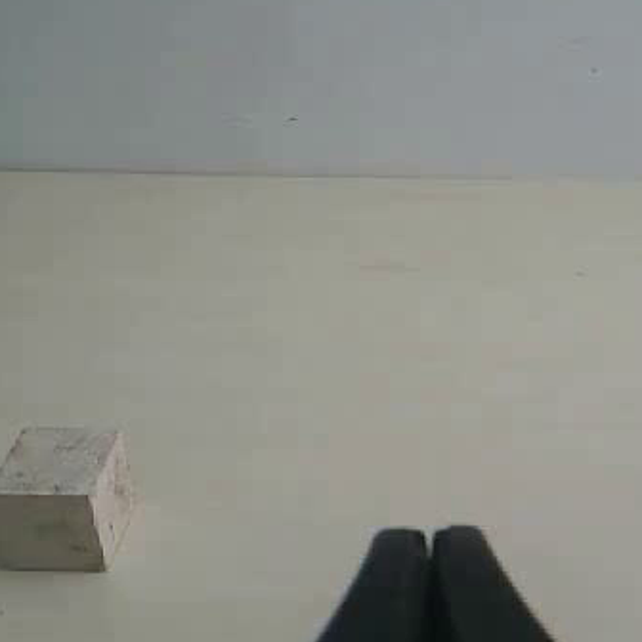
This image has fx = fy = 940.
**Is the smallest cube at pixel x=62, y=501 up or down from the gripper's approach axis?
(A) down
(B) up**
(A) down

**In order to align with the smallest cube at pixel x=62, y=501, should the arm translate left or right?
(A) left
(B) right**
(A) left

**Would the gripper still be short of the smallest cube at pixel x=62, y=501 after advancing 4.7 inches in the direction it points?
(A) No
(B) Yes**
(B) Yes

